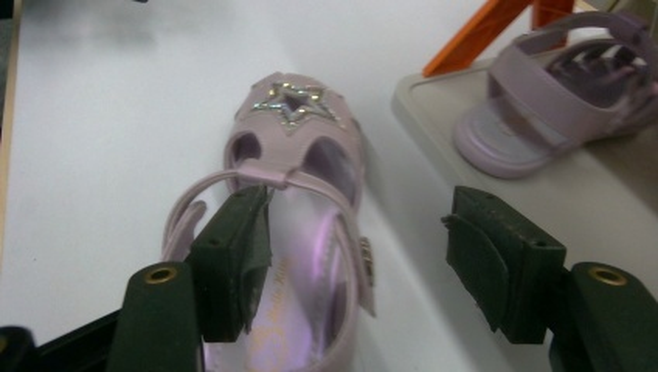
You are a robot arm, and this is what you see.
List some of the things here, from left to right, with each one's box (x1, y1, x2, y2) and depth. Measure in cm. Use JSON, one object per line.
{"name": "orange plastic stand", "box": [422, 0, 574, 78], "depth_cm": 22.0}
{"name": "pink sandal", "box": [455, 12, 658, 178], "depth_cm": 18.8}

